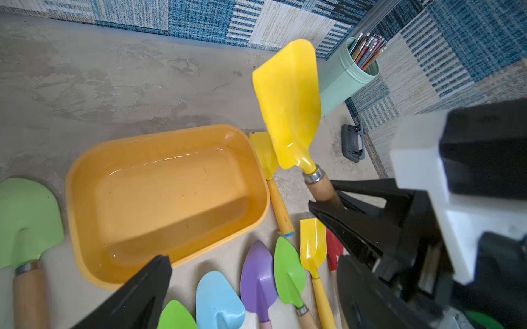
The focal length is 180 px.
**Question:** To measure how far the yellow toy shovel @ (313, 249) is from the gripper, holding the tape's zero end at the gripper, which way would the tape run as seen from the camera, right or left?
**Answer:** Right

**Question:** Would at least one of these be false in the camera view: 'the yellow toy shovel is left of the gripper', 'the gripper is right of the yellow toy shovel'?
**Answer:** Yes

